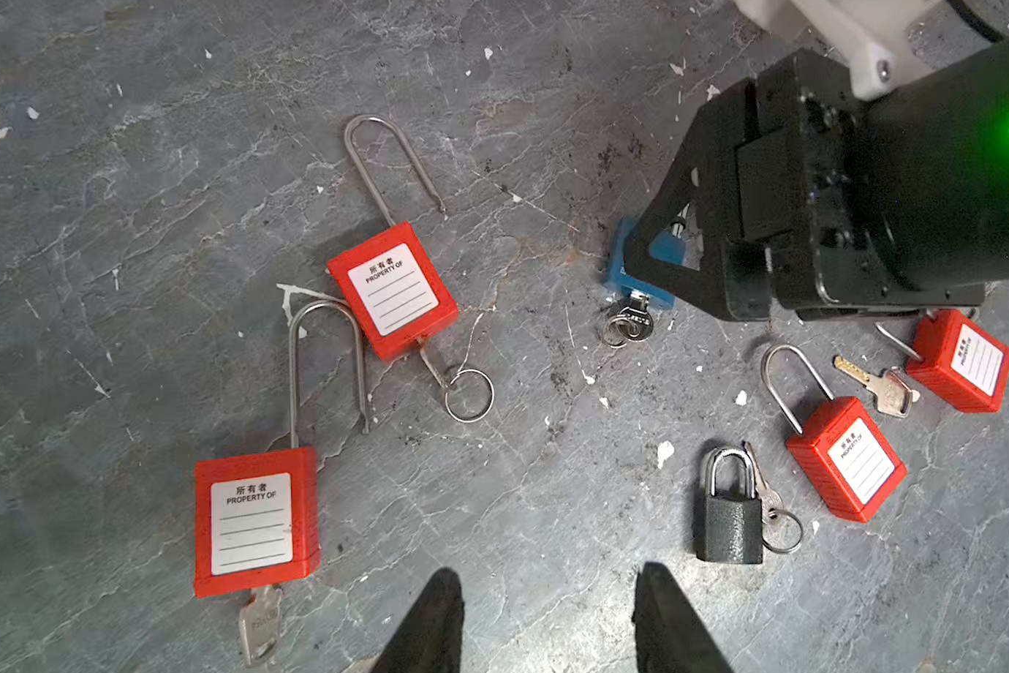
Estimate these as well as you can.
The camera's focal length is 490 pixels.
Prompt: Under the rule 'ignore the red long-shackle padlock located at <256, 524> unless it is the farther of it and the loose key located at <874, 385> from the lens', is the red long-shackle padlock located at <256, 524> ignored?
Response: yes

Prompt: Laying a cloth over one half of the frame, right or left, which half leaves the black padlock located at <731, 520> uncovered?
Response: left

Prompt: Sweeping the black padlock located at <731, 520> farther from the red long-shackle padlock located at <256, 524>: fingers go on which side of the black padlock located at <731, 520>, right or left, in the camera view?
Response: left

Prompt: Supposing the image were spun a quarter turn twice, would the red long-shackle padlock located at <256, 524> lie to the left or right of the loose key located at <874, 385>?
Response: right

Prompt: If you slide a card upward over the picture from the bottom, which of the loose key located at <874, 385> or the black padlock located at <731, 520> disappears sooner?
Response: the black padlock

